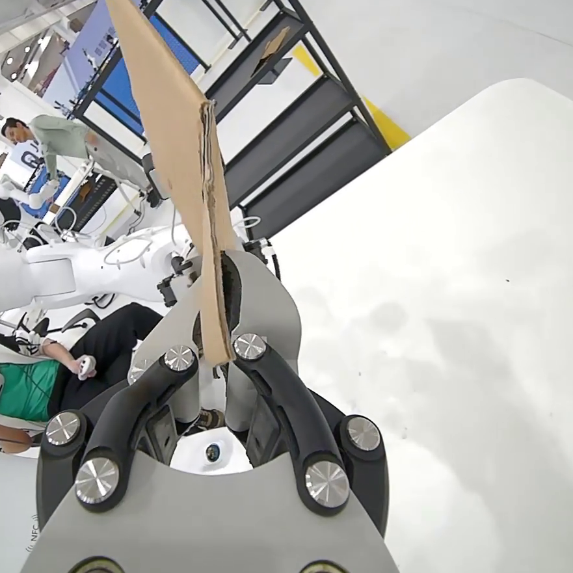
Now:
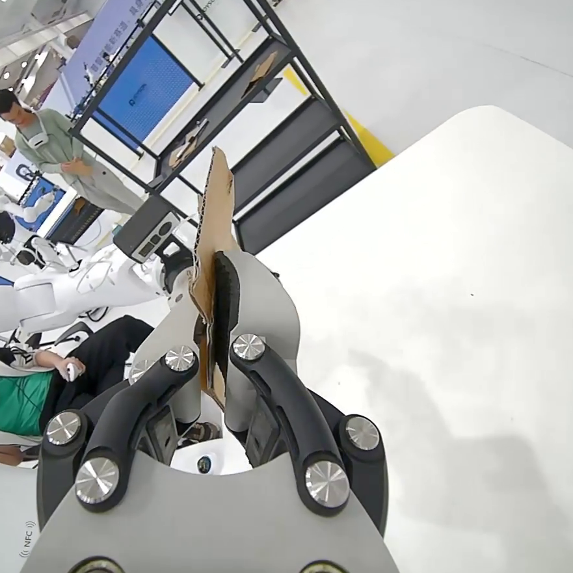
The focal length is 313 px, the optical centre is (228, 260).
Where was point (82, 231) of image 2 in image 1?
[87, 218]
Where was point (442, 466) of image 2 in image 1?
[470, 462]
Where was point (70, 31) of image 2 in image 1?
[73, 14]
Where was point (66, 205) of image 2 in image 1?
[72, 191]
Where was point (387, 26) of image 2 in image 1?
[401, 3]
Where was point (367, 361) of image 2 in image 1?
[387, 350]
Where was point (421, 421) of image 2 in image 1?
[447, 414]
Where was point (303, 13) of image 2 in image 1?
out of view
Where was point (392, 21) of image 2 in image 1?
out of view
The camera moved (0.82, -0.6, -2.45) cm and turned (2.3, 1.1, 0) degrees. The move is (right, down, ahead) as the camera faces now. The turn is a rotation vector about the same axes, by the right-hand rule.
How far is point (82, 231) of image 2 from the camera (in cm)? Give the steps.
Same point in image 1: (87, 218)
Lens distortion: small
With the camera's turn undone = (87, 218) rotated by (-2.3, -1.1, 0) degrees = (80, 230)
Parallax in x = 80 - 82 = -2 px, too small to triangulate
Depth ~ 318.1 cm
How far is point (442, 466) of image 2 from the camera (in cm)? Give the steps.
Same point in image 1: (470, 462)
Lens distortion: too large to triangulate
Depth ~ 29.1 cm
